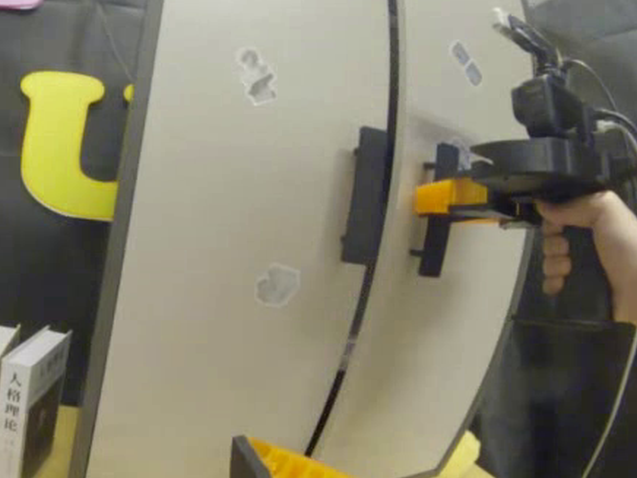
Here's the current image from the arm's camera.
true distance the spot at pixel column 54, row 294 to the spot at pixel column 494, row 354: 80.8 centimeters
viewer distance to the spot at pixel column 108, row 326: 42.2 centimeters
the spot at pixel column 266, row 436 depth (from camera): 52.0 centimeters
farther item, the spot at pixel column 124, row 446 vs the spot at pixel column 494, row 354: The spot at pixel column 494, row 354
